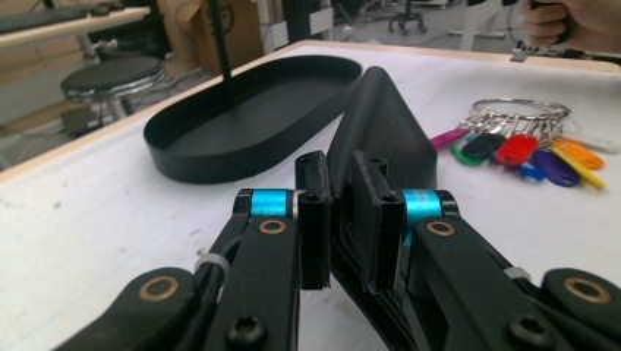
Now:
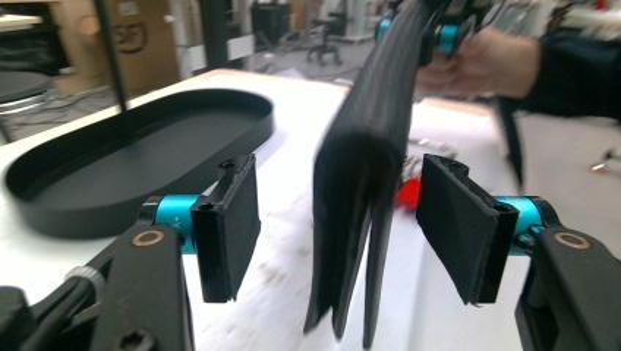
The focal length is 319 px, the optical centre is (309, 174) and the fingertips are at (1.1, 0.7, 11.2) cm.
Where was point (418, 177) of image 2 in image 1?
[523, 135]
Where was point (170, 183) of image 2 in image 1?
[268, 139]
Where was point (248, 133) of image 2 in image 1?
[336, 96]
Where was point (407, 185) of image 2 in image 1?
[511, 142]
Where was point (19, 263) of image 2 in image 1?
[159, 200]
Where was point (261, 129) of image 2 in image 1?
[351, 90]
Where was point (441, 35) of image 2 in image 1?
out of view
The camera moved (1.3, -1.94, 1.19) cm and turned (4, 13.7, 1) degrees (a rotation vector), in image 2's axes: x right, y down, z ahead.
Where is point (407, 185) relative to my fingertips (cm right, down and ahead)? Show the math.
In image 1: (511, 142)
Lens distortion: small
With the camera's turn undone = (511, 142) rotated by (-4, -13.7, -1) degrees = (416, 164)
Shift in y = 164 - 185 = -21 px
Pixels from centre = 164 - 174 = -10 px
Depth = (focal length × move down - pixels from centre × move ahead) / shift = (319 × (-1.94) - (-10) × 1.19) / (-21) = (-618.86 - (-11.9)) / (-21) = -606.96 / (-21) = 28.9 cm
Right of the camera = (x - centre x) × depth / focal length = (407 - 309) × 28.9 / 319 = 8.9 cm
Down from the camera = (y - centre y) × depth / focal length = (185 - 174) × 28.9 / 319 = 1.0 cm
Offset = (right, down, depth) - fingertips = (8.9, 1.0, 28.9) - (1.1, 0.7, 11.2) = (7.8, 0.3, 17.7) cm
Between the fingers? no
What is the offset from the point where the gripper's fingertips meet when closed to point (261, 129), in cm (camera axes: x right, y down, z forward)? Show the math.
In image 1: (351, 90)
Lens distortion: small
With the camera's turn undone = (351, 90) rotated by (-4, -13.7, -1) degrees = (273, 114)
Shift in y = 114 - 129 = -15 px
Pixels from centre = 114 - 174 = -60 px
Depth = (focal length × move down - pixels from centre × move ahead) / shift = (319 × (-1.94) - (-60) × 1.19) / (-15) = (-618.86 - (-71.4)) / (-15) = -547.46 / (-15) = 36.5 cm
Right of the camera = (x - centre x) × depth / focal length = (261 - 309) × 36.5 / 319 = -5.5 cm
Down from the camera = (y - centre y) × depth / focal length = (129 - 174) × 36.5 / 319 = -5.1 cm
Offset = (right, down, depth) - fingertips = (-5.5, -5.1, 36.5) - (1.1, 0.7, 11.2) = (-6.6, -5.8, 25.3) cm
Between the fingers? no
